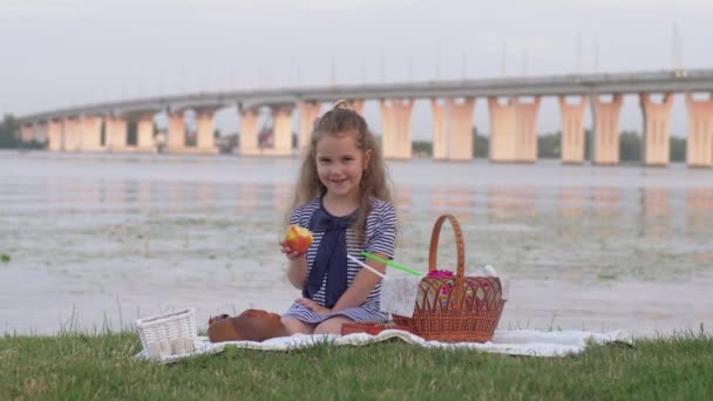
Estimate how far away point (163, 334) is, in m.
5.281
